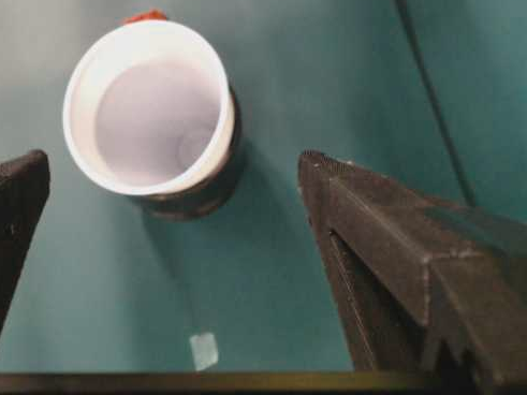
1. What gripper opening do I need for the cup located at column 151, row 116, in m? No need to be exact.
Approximately 0.08 m.
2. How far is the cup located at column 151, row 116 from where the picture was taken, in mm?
I'd estimate 348 mm.
